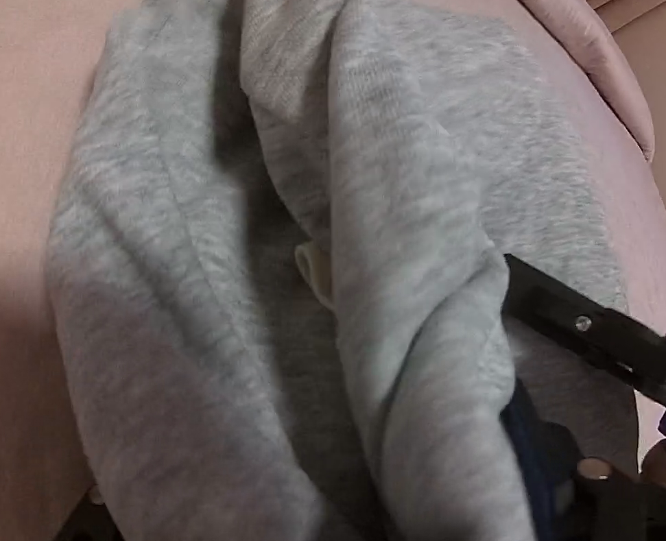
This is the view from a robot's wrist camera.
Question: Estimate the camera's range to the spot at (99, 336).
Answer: Roughly 81 mm from the viewpoint.

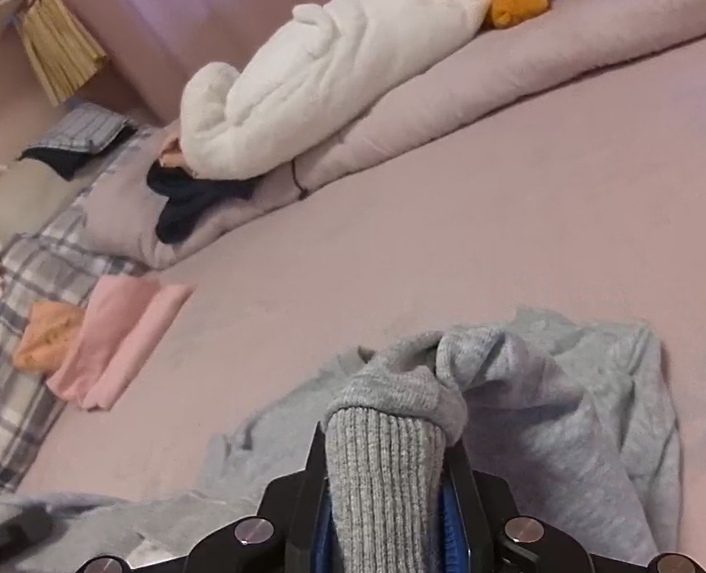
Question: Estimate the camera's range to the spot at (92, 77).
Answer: Roughly 1471 mm from the viewpoint.

